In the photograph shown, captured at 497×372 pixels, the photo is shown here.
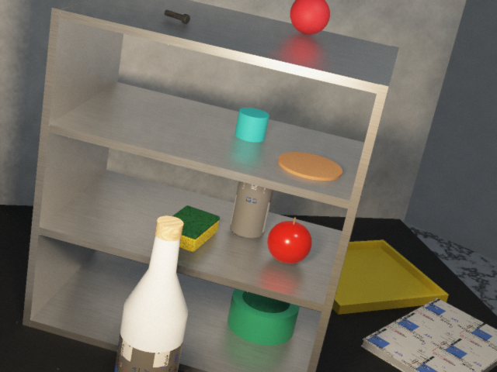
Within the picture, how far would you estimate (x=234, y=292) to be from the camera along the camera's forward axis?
130.5cm

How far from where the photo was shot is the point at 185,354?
3.972 ft

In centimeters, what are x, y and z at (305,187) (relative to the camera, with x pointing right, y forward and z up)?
(7.3, 106.0, -0.2)

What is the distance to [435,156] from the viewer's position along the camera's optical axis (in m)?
3.488

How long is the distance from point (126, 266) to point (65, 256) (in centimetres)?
14.2

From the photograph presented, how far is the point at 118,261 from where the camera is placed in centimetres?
142.7

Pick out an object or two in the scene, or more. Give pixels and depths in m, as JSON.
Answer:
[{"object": "tray", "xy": [381, 280], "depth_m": 1.559}]

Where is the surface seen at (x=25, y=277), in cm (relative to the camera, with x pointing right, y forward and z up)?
(-36.1, 134.5, -14.9)

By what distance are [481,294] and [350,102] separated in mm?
1674

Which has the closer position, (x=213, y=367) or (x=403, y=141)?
(x=213, y=367)

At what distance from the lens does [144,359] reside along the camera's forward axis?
3.165ft

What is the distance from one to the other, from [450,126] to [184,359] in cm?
245.6

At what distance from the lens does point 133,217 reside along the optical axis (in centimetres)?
124.3

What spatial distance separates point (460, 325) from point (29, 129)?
2.776ft

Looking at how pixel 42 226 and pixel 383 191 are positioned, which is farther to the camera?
pixel 383 191

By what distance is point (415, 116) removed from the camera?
5.772ft

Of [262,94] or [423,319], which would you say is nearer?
[423,319]

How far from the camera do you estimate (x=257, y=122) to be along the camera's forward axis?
3.849 ft
